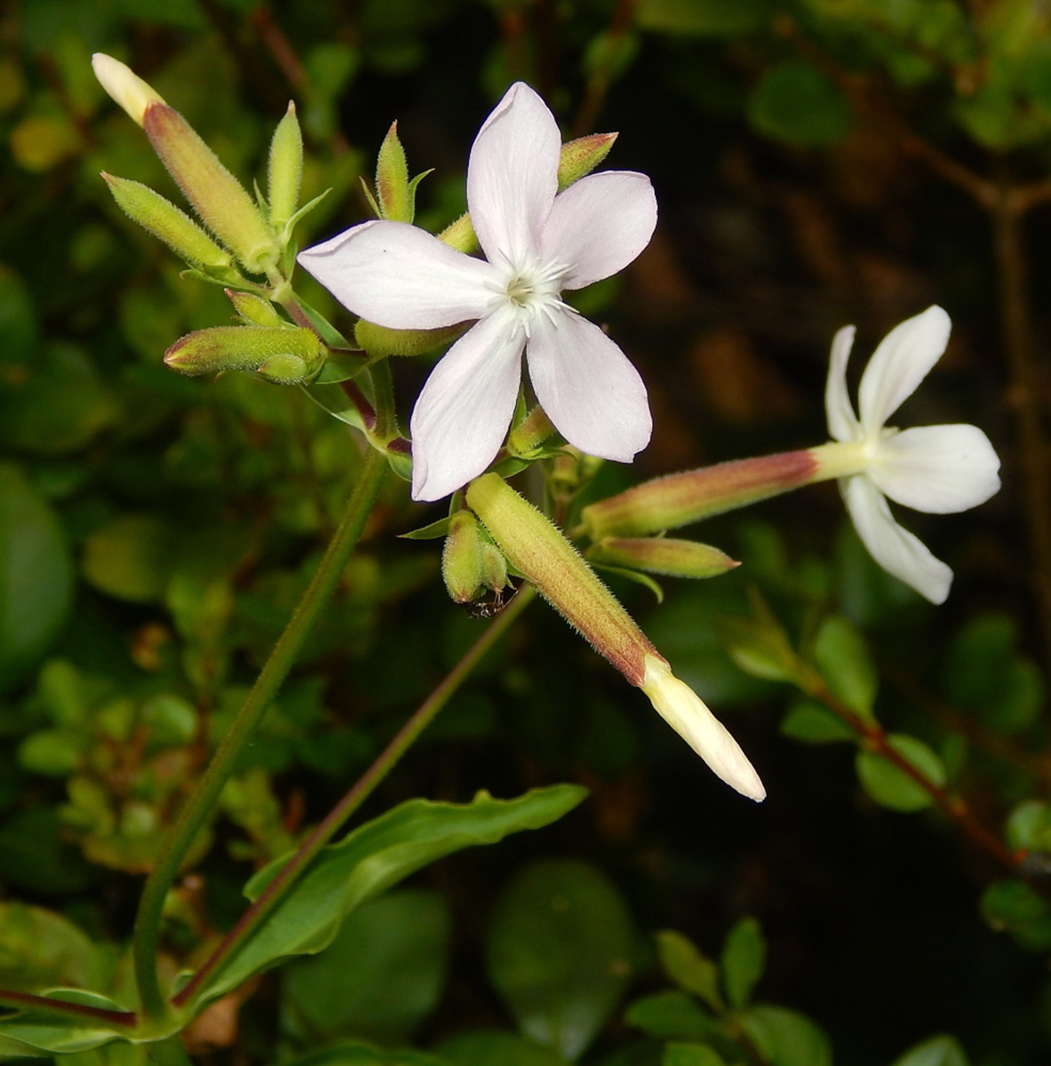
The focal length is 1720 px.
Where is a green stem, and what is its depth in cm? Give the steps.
Pixel: (244, 729)
Endpoints: (146, 1014), (377, 452)
Apparent size = sqrt((377 - 146)**2 + (1014 - 452)**2) = 608 px
Actual size ~ 4.5 cm
Distance = focal length * actual size / apparent size = 1720 * 4.5 / 608 = 12.7 cm
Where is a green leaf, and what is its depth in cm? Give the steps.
Pixel: (378, 871)
Endpoints: (199, 998), (574, 784)
Apparent size = sqrt((574 - 199)**2 + (998 - 784)**2) = 432 px
Actual size ~ 3.5 cm
Distance = focal length * actual size / apparent size = 1720 * 3.5 / 432 = 13.9 cm
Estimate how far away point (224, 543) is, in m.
0.181
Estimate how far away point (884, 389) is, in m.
0.147
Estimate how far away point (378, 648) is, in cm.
18.1
